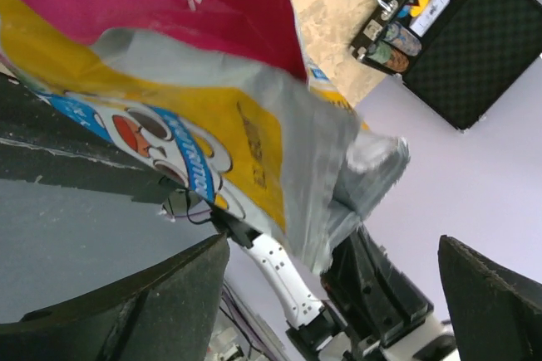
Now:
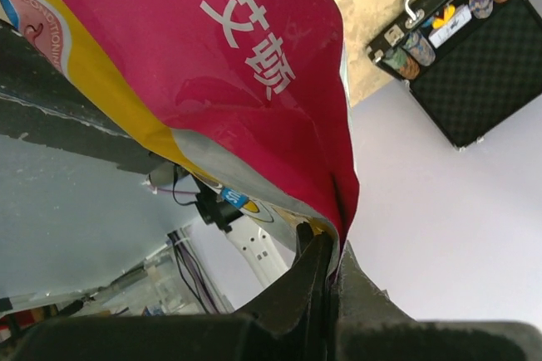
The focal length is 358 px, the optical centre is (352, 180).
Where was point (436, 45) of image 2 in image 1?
[419, 33]
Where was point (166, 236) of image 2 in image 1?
hidden
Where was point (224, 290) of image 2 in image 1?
[255, 308]
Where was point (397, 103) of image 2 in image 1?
[394, 98]
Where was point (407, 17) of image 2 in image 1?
[382, 10]
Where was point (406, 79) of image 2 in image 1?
[397, 72]
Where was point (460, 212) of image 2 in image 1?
[476, 194]
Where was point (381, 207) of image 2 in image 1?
[396, 202]
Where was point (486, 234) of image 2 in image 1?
[507, 212]
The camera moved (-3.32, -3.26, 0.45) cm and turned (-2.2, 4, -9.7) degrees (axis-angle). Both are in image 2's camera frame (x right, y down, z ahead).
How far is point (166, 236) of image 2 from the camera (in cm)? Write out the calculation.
Same point in image 1: hidden, so can't triangulate
Depth ≈ 88.6 cm
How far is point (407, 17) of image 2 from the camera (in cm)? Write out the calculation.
Same point in image 1: (382, 10)
Lens distortion: small
With the camera's turn undone = (382, 10) rotated by (2.2, -4, 9.7) degrees = (387, 0)
Shift in x = 387 − 407 = -20 px
Pixels from centre = 387 − 352 = 35 px
Depth = (focal length × move right − pixels from centre × move ahead) / shift = (358 × (-3.32) − 35 × 0.45) / (-20) = (-1188.56 − 15.75) / (-20) = -1204.31 / (-20) = 60.2 cm
